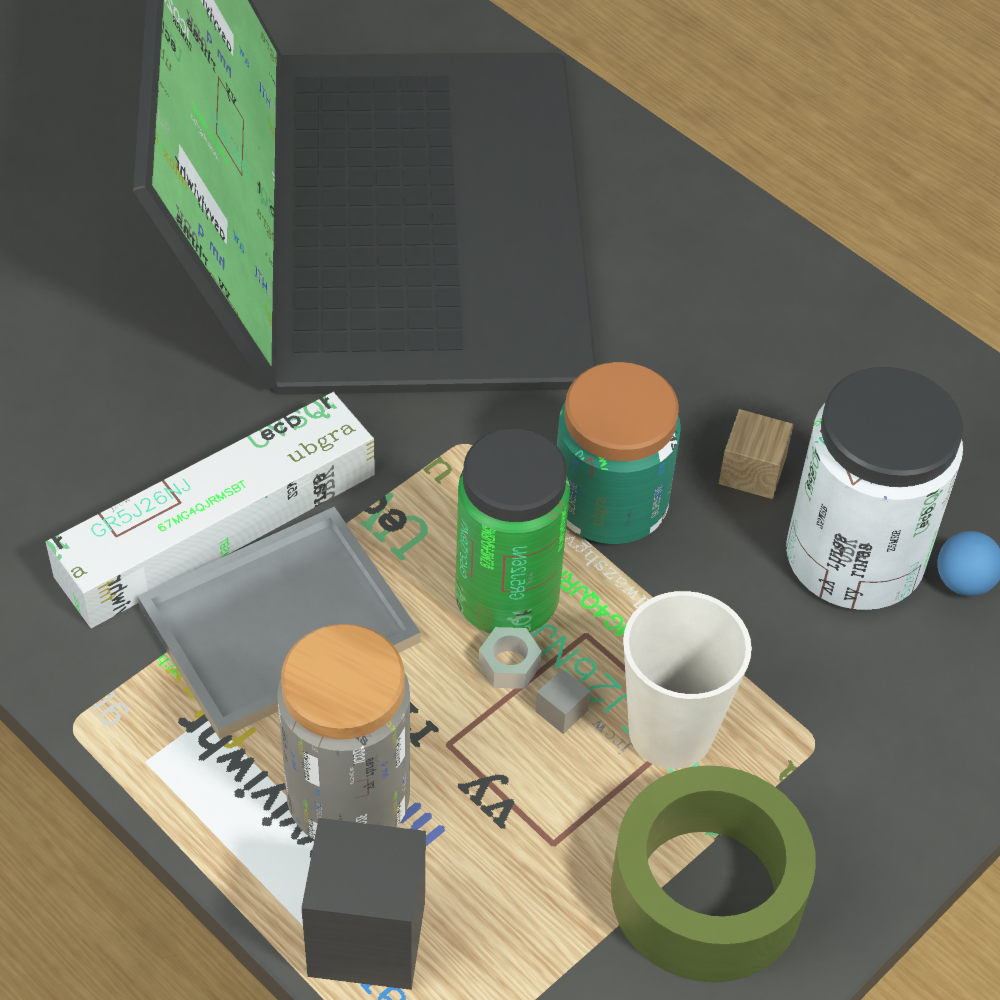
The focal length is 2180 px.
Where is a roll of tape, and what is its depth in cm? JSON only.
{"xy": [733, 817], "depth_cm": 122.1}
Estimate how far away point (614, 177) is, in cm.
155.3
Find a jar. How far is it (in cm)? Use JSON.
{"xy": [345, 728], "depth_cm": 112.2}
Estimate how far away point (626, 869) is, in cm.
117.2
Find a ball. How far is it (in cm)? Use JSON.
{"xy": [969, 563], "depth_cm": 131.6}
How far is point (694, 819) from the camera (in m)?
1.23
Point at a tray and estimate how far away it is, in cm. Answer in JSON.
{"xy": [266, 612], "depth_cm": 131.7}
